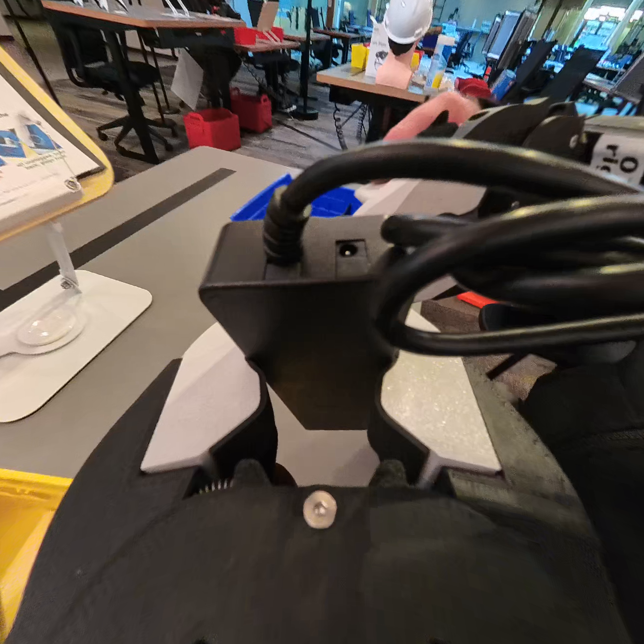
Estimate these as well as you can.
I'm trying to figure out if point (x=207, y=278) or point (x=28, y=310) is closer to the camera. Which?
point (x=207, y=278)
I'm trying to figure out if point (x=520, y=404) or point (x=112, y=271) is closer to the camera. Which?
point (x=520, y=404)
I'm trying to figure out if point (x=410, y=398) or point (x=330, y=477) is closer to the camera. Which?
point (x=410, y=398)
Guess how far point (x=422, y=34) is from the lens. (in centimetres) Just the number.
128.1
